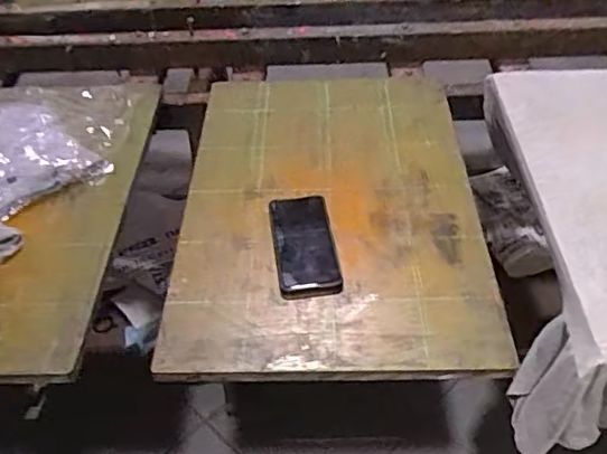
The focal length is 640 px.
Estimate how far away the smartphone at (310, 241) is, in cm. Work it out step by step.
Opposite edges: (299, 197), (313, 296)
True span parallel to the image plane ≈ 12.7 cm
Apparent span = √((313 - 299)² + (296 - 197)²) = 100 px
Depth = focal length × true span / apparent span = 640 × 12.7 / 100 = 81.3 cm
